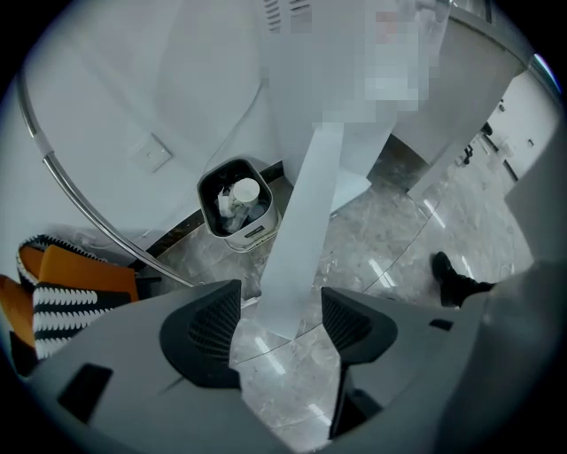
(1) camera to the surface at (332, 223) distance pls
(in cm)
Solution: 53.2 centimeters.
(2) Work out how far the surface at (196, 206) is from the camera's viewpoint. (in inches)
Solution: 19.4 inches.
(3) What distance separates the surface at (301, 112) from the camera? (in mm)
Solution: 244 millimeters.
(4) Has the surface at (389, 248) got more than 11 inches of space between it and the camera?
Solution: Yes.
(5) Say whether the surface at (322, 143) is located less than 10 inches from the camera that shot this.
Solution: Yes.
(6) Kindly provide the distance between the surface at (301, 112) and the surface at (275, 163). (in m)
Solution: 0.312 meters.
